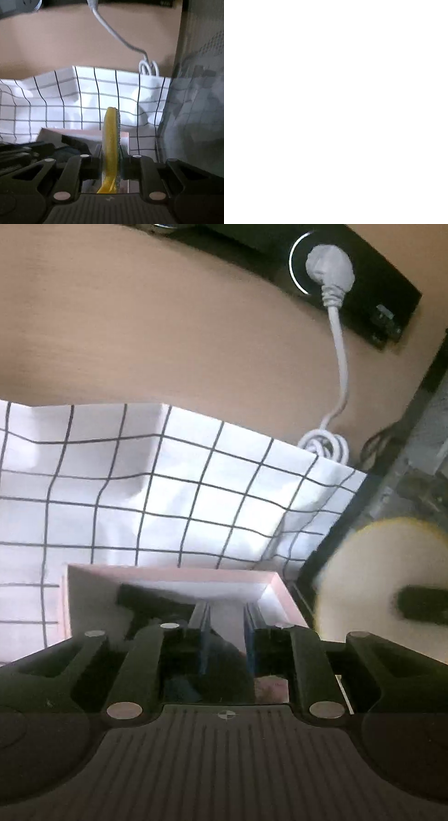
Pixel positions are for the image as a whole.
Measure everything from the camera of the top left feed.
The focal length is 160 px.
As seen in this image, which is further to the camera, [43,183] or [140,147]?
[140,147]

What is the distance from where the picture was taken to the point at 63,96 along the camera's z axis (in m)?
0.372

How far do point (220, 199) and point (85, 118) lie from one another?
37.8 centimetres

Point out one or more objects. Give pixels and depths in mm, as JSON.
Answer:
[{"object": "pink box", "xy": [125, 135], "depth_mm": 329}]

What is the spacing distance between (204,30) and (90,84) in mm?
259

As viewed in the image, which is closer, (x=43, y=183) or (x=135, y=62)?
(x=43, y=183)

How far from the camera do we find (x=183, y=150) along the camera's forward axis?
0.232 metres

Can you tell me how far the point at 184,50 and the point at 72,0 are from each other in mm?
217

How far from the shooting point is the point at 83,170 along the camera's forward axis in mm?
85

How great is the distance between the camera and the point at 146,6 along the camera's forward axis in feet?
0.827

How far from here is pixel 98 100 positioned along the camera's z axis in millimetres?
377

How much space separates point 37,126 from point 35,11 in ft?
0.924

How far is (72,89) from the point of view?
0.369 meters

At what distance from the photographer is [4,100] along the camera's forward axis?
374 mm

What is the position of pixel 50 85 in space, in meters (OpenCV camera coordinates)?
(-0.137, -0.058, 0.339)

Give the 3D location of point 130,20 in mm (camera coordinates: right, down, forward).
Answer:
(35, -175, 273)

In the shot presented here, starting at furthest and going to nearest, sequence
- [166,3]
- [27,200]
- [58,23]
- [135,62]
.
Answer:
[135,62] > [58,23] > [166,3] > [27,200]

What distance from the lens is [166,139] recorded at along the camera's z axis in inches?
12.16
